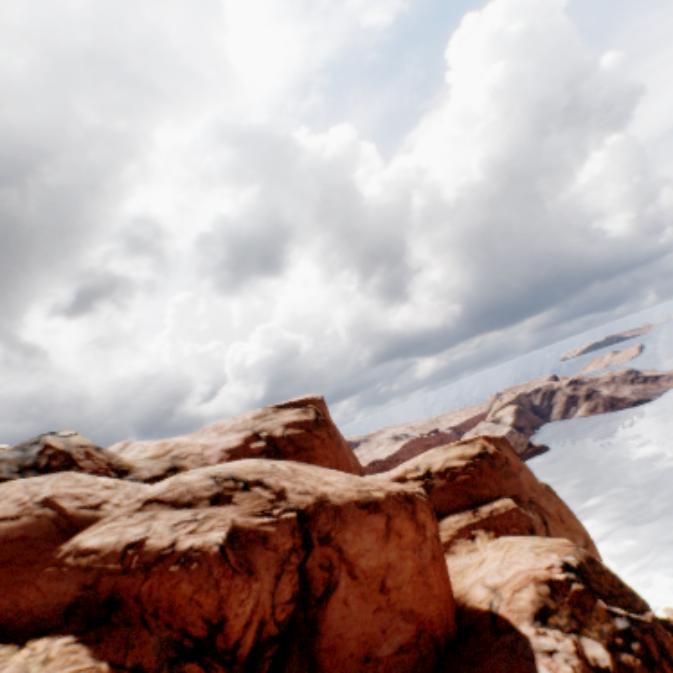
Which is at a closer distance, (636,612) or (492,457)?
(636,612)

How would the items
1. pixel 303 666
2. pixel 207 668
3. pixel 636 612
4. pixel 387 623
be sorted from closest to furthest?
pixel 207 668
pixel 303 666
pixel 387 623
pixel 636 612

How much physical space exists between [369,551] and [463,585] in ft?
27.8

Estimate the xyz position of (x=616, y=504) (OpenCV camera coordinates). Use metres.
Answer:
(37.89, 23.26, 74.19)

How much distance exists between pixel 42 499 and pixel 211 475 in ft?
22.2

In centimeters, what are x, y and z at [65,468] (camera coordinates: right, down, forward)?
(-1242, 633, 2657)

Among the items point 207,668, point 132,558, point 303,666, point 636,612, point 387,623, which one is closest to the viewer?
point 207,668

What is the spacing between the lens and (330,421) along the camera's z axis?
1461 inches

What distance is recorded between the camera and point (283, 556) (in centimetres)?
2242

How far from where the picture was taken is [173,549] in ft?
68.4

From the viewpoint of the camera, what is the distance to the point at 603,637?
2352 centimetres

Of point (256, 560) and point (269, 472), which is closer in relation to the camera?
point (256, 560)

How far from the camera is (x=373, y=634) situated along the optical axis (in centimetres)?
2390

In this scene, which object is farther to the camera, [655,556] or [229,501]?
[655,556]

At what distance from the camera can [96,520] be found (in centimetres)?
2311

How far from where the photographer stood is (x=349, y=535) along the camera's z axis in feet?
82.6

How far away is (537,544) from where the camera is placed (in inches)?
1197

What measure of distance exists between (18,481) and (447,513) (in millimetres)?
30355

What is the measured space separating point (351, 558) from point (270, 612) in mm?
4832

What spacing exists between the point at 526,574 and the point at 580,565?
3.13 metres

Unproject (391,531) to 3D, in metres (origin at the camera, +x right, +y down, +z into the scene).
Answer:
(2.64, 9.50, 26.49)

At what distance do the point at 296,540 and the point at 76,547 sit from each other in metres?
8.28

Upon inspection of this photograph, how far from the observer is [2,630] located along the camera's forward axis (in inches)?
744
